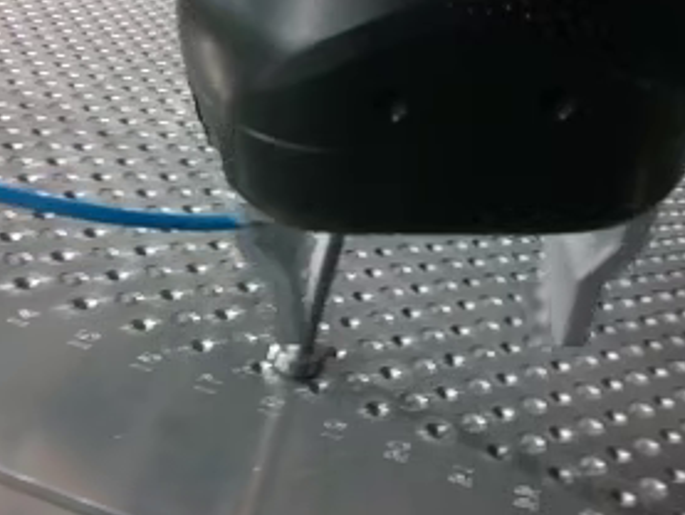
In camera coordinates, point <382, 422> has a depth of 22.9 cm.
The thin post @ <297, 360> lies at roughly 23.6 cm from the camera.
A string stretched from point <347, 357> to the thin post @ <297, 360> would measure 2.2 cm.
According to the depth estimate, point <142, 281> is 26.0 cm from the camera.
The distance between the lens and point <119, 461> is 19.2 cm.
